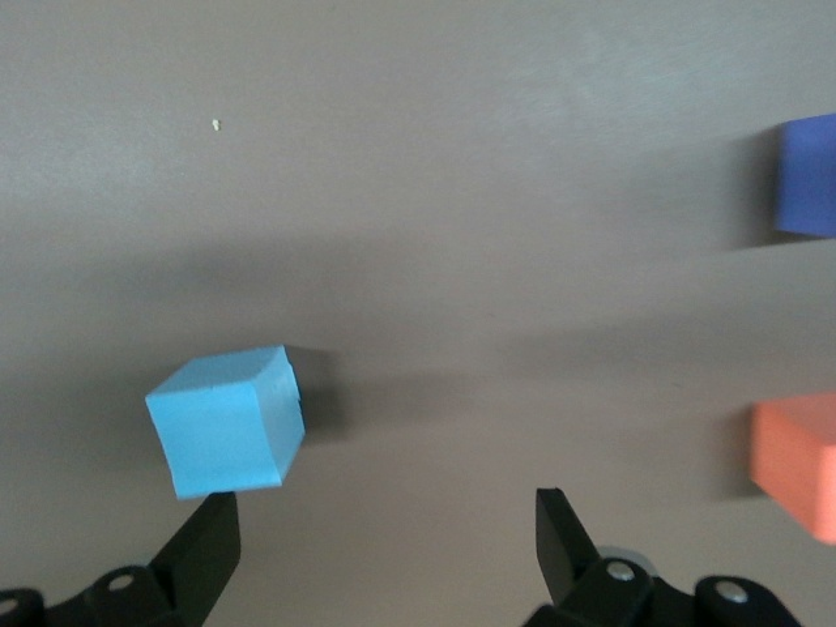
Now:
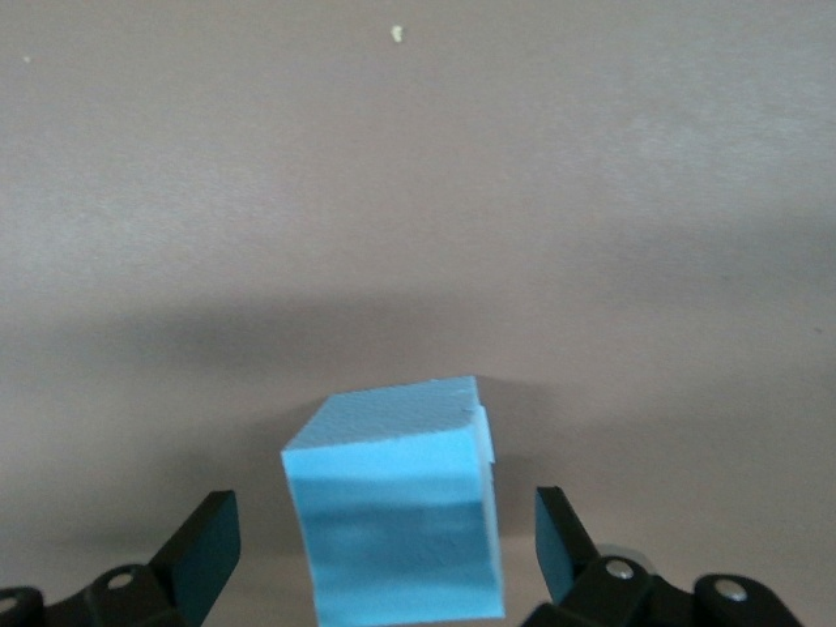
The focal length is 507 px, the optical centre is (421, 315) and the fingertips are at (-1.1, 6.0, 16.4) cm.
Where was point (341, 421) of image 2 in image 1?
[187, 377]
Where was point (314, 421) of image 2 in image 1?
[172, 377]
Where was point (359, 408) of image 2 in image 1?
[203, 367]
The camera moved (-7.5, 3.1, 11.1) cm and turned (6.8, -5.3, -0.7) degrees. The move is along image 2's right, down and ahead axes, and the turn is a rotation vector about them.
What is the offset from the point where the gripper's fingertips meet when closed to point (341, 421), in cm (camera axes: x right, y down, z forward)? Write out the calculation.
Same point in image 1: (187, 377)
Lens distortion: small
Without the rotation = (187, 377) rotated by (-6.8, 5.3, 0.7) degrees = (236, 433)
Disparity in x = 236 − 341 = -105 px
Pixels from centre = 236 − 421 = -185 px
Depth = (focal length × move right − pixels from centre × move ahead) ÷ disparity = (507 × (-7.5) − (-185) × 11.1) ÷ (-105) = (-3802.5 − (-2053.5)) ÷ (-105) = -1749 ÷ (-105) = 16.7 cm
Right of the camera = (x − centre x) × depth ÷ focal length = (341 − 421) × 16.7 ÷ 507 = -2.6 cm
Down from the camera = (y − centre y) × depth ÷ focal length = (421 − 315) × 16.7 ÷ 507 = 3.5 cm
Offset = (right, down, depth) − fingertips = (-2.6, 3.5, 16.7) − (-1.1, 6.0, 16.4) = (-1.5, -2.5, 0.3) cm
Between the fingers? no
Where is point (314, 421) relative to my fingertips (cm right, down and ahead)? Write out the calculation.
Same point in image 1: (172, 377)
Lens distortion: small
Without the rotation = (172, 377) rotated by (-6.8, 5.3, 0.7) degrees = (222, 433)
Disparity in x = 222 − 314 = -92 px
Pixels from centre = 222 − 421 = -199 px
Depth = (focal length × move right − pixels from centre × move ahead) ÷ disparity = (507 × (-7.5) − (-199) × 11.1) ÷ (-92) = (-3802.5 − (-2208.9)) ÷ (-92) = -1593.6 ÷ (-92) = 17.3 cm
Right of the camera = (x − centre x) × depth ÷ focal length = (314 − 421) × 17.3 ÷ 507 = -3.7 cm
Down from the camera = (y − centre y) × depth ÷ focal length = (421 − 315) × 17.3 ÷ 507 = 3.6 cm
Offset = (right, down, depth) − fingertips = (-3.7, 3.6, 17.3) − (-1.1, 6.0, 16.4) = (-2.6, -2.4, 0.9) cm
Between the fingers? no
